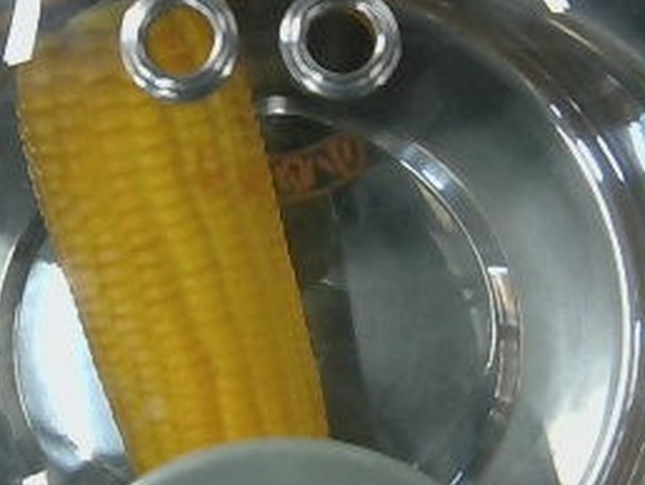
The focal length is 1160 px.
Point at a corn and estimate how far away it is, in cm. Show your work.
Location: (156, 198)
Edge pixels: (57, 256), (276, 204)
Apparent size = sqrt((276 - 57)**2 + (256 - 204)**2) = 225 px
True size ~ 4.7 cm
Depth = focal length * true size / apparent size = 1160 * 4.7 / 225 = 24.2 cm
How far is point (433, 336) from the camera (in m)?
0.29
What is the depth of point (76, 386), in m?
0.29
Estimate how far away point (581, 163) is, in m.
0.26
